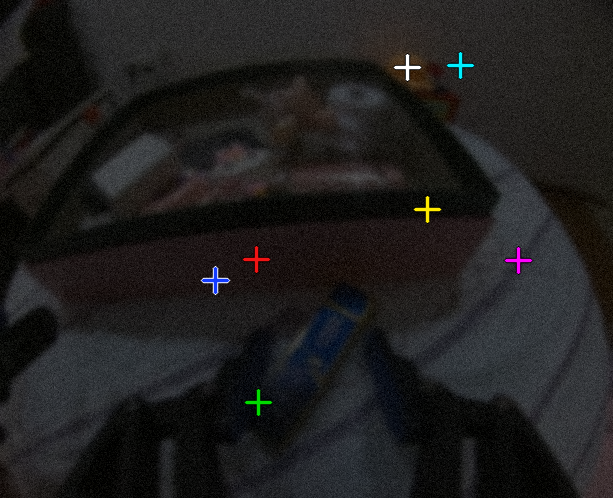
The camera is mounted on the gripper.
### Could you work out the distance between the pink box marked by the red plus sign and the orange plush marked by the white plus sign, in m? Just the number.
0.956

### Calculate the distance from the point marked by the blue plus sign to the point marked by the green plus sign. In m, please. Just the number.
0.060

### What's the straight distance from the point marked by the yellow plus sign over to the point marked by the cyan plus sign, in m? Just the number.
1.237

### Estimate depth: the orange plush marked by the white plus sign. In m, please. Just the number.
0.720

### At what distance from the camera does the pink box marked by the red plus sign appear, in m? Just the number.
0.113

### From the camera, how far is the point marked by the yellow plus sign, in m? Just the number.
0.096

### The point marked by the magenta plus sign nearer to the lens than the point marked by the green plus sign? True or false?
False.

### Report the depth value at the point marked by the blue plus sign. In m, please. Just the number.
0.123

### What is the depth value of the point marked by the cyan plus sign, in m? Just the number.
0.810

